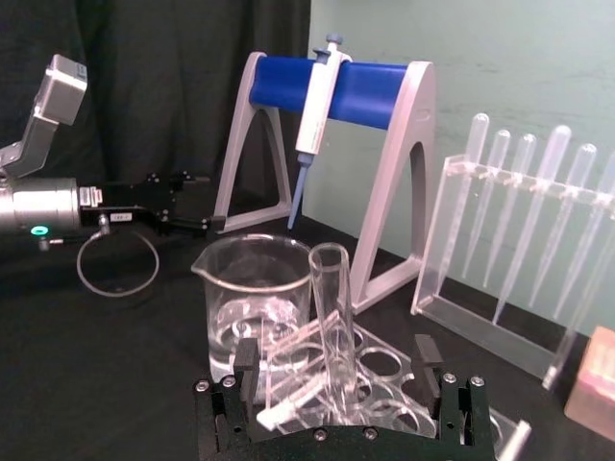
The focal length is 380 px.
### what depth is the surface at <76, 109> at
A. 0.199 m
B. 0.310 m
B. 0.310 m

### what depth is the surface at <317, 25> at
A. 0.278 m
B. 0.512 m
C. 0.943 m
C. 0.943 m

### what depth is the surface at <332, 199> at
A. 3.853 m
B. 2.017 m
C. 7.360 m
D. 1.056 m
D. 1.056 m

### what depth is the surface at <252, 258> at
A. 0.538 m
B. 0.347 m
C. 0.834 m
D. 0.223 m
B. 0.347 m

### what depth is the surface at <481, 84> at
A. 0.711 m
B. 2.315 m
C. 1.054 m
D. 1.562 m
A. 0.711 m

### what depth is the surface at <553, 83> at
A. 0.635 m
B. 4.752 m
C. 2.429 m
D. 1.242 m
A. 0.635 m

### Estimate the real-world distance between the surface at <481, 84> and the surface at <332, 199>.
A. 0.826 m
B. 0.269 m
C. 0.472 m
C. 0.472 m

